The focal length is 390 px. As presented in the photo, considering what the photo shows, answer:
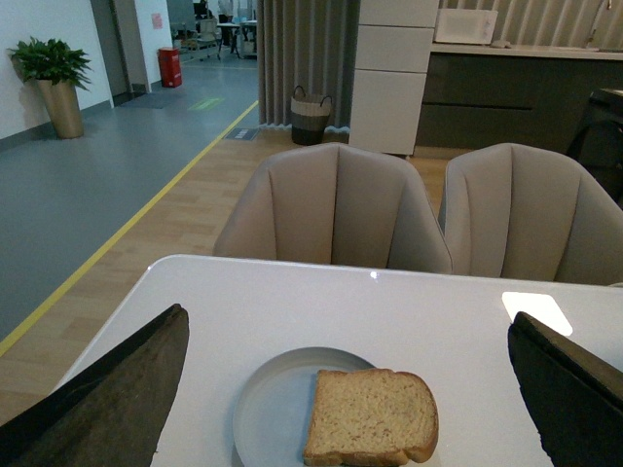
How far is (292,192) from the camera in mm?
743

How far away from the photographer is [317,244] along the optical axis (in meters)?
0.75

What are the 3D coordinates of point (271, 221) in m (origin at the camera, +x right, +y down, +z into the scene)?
(-0.076, -0.034, 0.743)

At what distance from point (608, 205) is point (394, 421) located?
2.159 ft

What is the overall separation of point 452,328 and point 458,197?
298 millimetres

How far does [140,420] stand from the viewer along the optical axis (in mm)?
78

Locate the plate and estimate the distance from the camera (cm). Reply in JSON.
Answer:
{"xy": [264, 410], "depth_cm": 40.8}

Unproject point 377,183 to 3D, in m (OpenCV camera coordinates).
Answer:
(0.125, -0.105, 0.735)

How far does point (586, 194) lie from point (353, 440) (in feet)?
2.27

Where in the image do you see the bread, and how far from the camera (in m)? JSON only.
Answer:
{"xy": [373, 417], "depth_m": 0.378}

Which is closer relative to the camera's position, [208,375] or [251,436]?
[251,436]

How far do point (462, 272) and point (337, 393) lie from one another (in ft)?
1.37

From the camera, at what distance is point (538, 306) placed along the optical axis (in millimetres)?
633

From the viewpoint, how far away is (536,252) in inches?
29.56

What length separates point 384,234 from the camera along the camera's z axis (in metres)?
0.73

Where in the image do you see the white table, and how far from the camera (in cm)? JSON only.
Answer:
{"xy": [291, 293], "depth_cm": 59.9}

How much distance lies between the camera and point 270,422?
39.6cm

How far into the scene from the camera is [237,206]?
749 mm

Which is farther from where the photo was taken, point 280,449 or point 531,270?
point 531,270

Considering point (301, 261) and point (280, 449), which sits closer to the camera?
point (280, 449)
